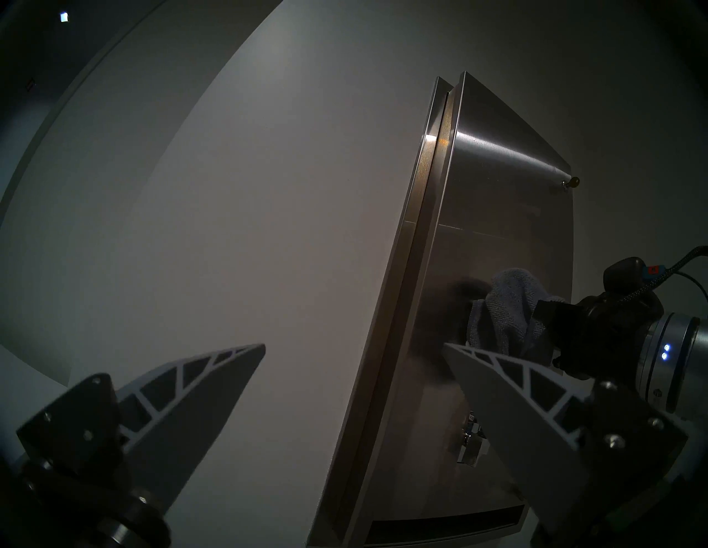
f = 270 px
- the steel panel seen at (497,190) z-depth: 36.0 centimetres.
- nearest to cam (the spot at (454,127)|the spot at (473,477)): The spot at (473,477).
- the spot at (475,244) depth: 32.7 centimetres.
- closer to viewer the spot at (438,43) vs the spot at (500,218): The spot at (500,218).
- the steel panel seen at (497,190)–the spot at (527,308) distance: 18.5 centimetres.
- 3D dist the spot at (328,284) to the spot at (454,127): 27.4 centimetres.
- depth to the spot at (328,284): 30.4 centimetres.
